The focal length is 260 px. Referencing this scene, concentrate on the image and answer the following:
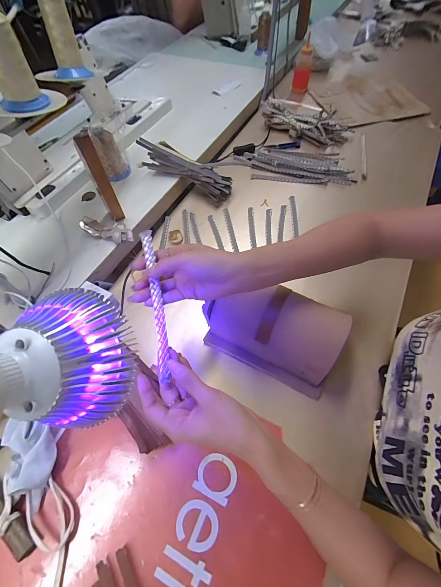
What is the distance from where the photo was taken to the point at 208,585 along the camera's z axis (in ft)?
1.033

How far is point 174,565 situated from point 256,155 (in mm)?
818

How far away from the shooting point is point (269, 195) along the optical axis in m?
0.640

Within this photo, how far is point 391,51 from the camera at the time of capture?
98.1 centimetres

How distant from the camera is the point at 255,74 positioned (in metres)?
0.909

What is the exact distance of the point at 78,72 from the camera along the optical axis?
46.8 cm

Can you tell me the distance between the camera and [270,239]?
59.0 centimetres

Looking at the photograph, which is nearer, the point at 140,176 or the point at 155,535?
the point at 155,535

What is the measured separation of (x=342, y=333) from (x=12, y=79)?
0.603m

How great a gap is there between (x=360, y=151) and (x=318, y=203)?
7.68 inches

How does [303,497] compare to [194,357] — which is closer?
[303,497]

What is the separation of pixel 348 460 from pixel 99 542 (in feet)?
1.165

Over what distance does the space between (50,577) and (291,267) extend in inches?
19.37

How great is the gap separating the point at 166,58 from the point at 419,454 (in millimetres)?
1344

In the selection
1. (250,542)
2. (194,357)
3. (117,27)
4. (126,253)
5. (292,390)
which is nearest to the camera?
(250,542)

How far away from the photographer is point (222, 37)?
1.067m

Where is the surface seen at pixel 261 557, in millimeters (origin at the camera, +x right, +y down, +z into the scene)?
(50, 328, 324)

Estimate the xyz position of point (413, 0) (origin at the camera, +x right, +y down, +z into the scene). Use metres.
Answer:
(0.862, -1.311, 1.164)

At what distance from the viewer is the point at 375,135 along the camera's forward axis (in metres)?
0.724

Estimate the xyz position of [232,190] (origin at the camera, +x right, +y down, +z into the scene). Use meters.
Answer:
(0.031, -0.258, 0.652)

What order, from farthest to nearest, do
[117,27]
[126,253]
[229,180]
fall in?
[117,27]
[229,180]
[126,253]

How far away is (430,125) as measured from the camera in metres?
0.731
